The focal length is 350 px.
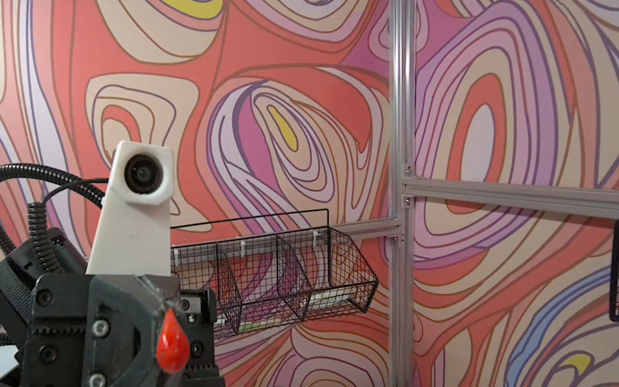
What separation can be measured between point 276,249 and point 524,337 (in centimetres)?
42.2

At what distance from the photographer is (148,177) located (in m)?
0.185

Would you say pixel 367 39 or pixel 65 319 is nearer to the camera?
pixel 65 319

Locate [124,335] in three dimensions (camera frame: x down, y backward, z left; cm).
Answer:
(6.0, -14.1, 8.3)

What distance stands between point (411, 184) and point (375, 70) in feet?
0.751

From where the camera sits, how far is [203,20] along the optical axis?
0.613 m

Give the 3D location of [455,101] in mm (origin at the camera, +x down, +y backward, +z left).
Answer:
(-152, -726, -244)

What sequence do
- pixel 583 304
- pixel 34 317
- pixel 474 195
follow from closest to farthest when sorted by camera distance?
pixel 34 317, pixel 583 304, pixel 474 195

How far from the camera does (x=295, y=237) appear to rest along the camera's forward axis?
2.381 feet

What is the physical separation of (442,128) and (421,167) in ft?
0.269

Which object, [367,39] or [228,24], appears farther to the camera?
[367,39]

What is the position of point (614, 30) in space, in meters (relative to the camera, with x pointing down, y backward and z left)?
(-0.181, -0.544, -0.351)

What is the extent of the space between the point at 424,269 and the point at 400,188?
16.5 cm

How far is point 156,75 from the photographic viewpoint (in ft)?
1.908

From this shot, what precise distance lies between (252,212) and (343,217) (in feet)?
0.664

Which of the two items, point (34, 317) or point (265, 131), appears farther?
point (265, 131)

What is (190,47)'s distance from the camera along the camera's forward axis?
1.989 feet

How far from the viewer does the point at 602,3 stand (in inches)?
21.65

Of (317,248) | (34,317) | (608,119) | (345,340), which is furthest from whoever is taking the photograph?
(345,340)

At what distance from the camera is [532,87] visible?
62.2 cm

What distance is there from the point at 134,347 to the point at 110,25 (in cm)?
57.7

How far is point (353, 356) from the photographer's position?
83.2 cm

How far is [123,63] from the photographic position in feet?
1.816
